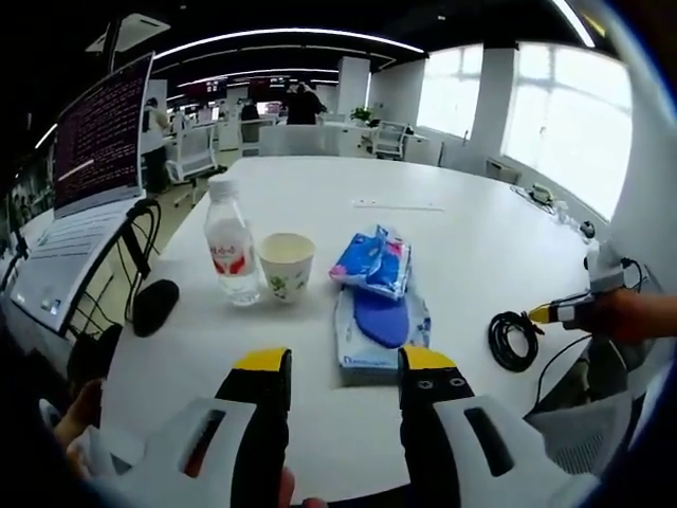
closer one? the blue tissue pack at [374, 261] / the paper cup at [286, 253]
The paper cup

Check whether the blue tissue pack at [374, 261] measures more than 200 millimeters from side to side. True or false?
False

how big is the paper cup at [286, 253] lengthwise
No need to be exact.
89 millimeters

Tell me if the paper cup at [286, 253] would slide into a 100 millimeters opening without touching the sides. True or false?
True

